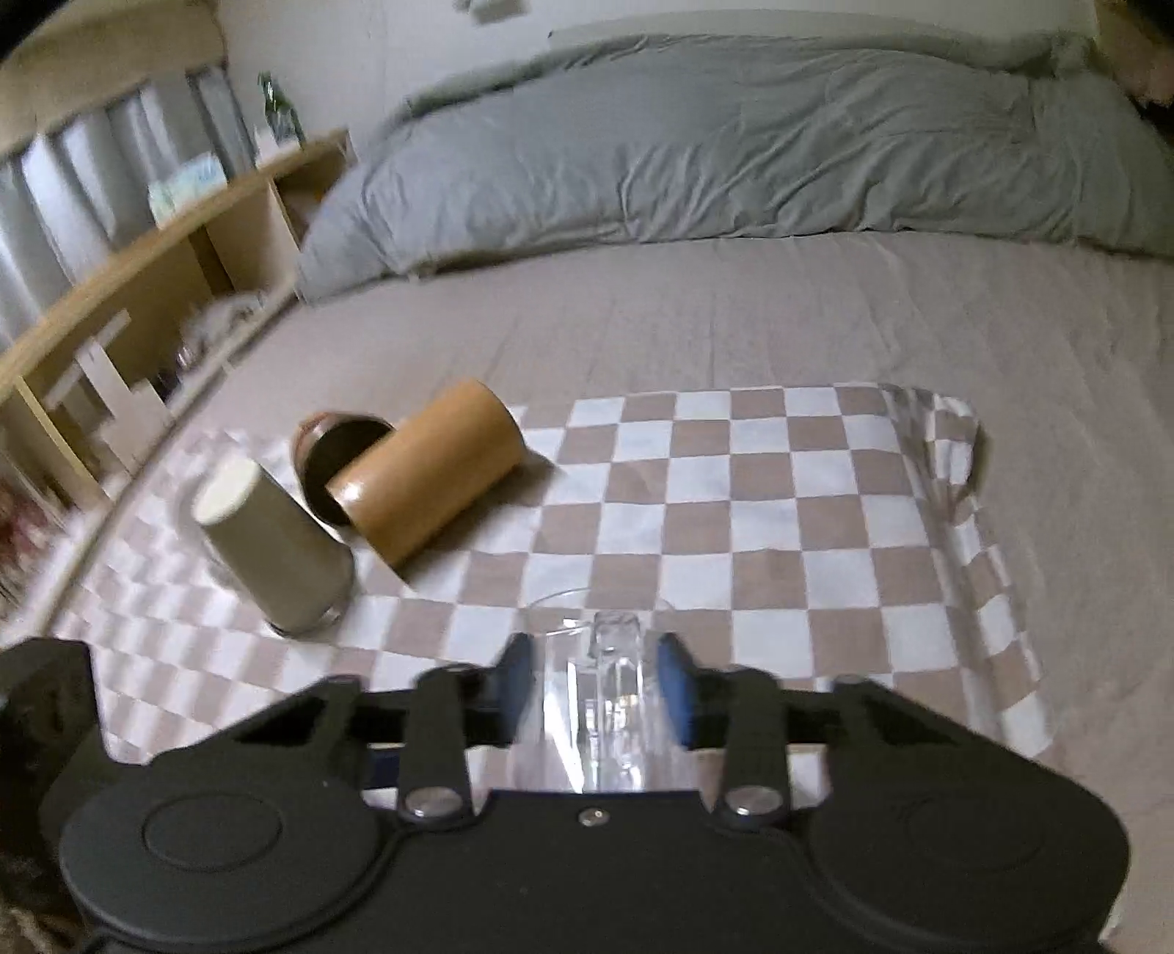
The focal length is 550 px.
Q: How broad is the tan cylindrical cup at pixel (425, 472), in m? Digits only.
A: 0.064
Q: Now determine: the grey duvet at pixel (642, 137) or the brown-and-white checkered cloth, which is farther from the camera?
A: grey duvet
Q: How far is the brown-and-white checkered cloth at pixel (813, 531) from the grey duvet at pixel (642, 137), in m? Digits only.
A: 0.765
